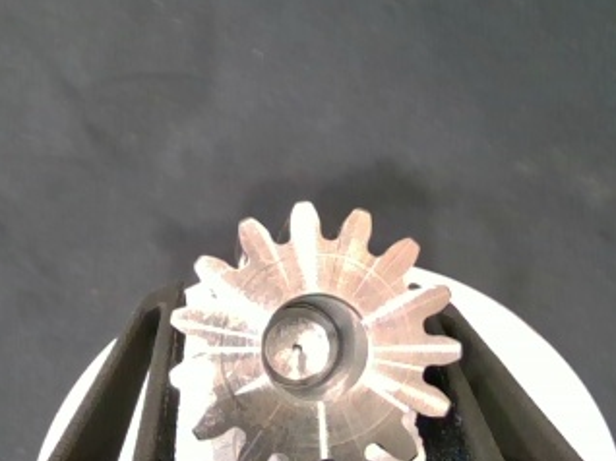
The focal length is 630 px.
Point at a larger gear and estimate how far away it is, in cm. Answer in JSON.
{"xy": [310, 351], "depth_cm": 10.1}
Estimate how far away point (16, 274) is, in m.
0.14
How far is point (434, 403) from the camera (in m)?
0.10
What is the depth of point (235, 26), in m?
0.14
